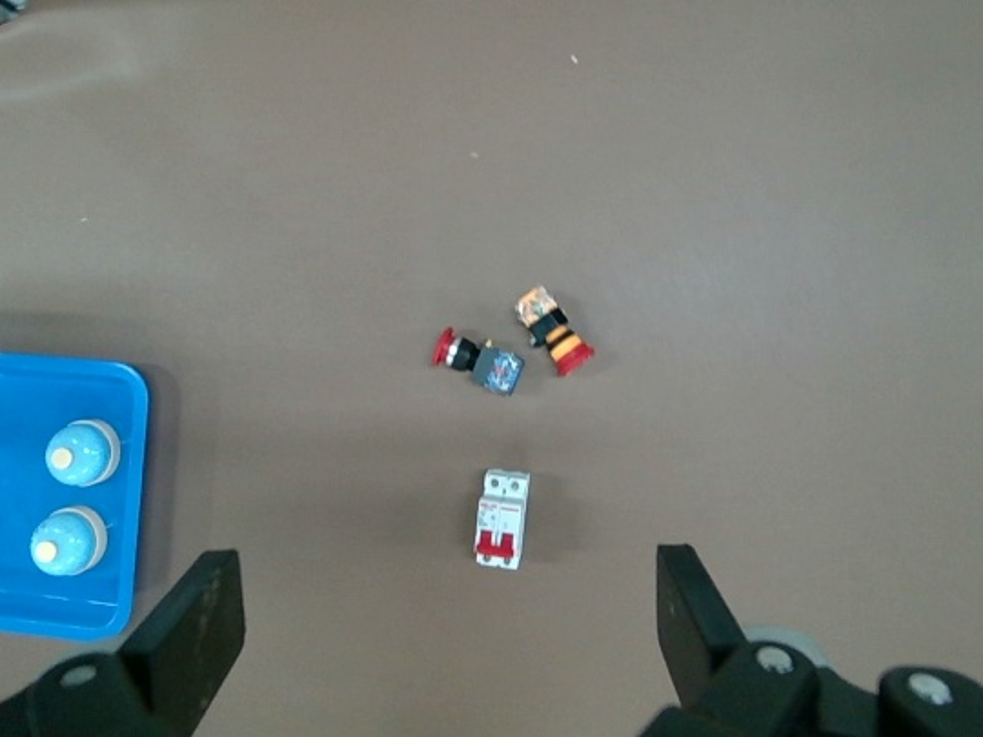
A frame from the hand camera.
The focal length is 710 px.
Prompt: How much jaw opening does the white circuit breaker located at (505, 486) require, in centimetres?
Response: About 3.7 cm.

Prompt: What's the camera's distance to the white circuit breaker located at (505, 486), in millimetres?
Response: About 598 mm.

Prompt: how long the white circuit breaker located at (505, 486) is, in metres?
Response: Approximately 0.076 m.

